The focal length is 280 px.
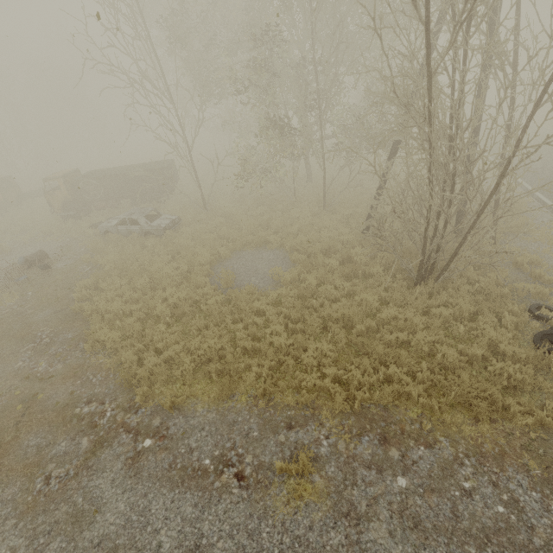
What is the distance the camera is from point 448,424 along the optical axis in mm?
5496

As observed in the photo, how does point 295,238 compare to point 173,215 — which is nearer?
point 295,238

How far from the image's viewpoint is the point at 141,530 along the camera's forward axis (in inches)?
182

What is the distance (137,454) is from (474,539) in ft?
19.7

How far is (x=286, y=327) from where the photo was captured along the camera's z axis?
8.22 metres

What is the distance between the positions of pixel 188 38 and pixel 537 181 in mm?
19664

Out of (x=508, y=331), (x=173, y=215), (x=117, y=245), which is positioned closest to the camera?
(x=508, y=331)

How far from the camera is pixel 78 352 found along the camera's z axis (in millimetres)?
8305

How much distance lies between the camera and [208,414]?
20.4 ft

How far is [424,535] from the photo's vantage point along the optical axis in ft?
13.8

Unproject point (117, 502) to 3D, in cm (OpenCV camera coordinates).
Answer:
(-288, 409, 500)

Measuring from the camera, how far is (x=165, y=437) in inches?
232

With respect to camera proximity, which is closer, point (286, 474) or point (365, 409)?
point (286, 474)

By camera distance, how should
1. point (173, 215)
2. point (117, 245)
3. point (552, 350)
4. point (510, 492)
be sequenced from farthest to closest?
point (173, 215)
point (117, 245)
point (552, 350)
point (510, 492)

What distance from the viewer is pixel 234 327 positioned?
8484mm

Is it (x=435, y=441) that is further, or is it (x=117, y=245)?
(x=117, y=245)

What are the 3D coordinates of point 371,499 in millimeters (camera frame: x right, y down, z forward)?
(1588, 3749, 4641)

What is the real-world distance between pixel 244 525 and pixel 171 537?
1207mm

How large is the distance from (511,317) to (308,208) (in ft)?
35.1

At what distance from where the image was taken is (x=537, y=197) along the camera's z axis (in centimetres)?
1325

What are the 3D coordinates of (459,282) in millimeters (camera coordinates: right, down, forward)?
(5726, 203, 8664)

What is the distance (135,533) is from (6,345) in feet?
26.1
